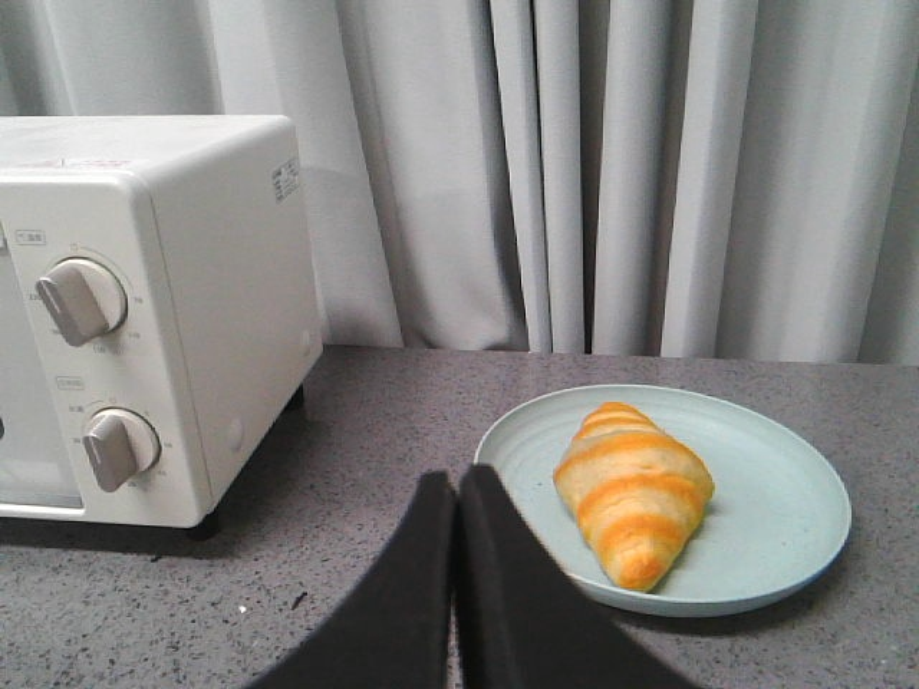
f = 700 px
What's the minimum gripper opening that fits around the glossy golden-orange croissant-shaped bread at (636, 488) (cm)? approximately 7.8 cm
what is distance between the glossy golden-orange croissant-shaped bread at (636, 488) and the cream-white toaster oven at (161, 338)
(Unit: cm) approximately 24.6 cm
Give the depth of the cream-white toaster oven at (161, 338) relative to the camera. (Unit: cm) approximately 33.0 cm
